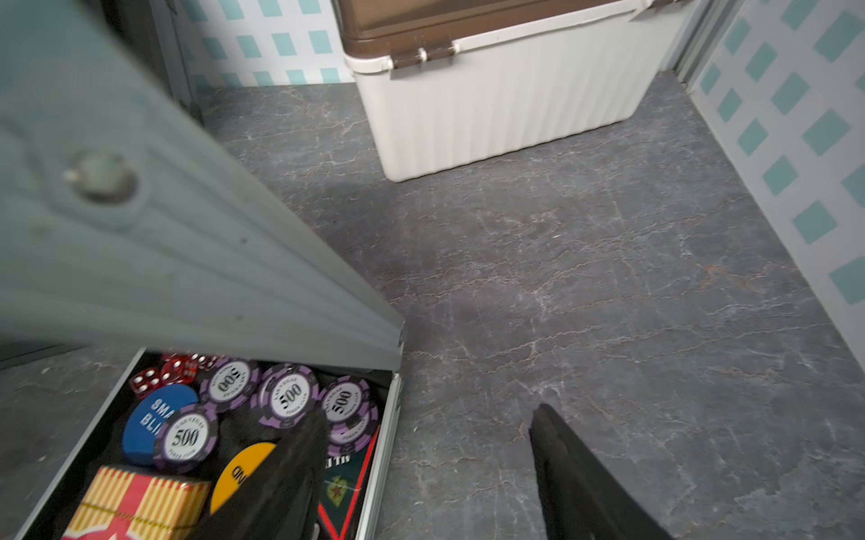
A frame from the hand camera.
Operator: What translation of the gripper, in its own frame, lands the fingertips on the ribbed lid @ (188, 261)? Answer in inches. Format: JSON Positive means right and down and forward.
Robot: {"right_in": -1.5, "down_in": -2.6, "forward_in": -0.8}
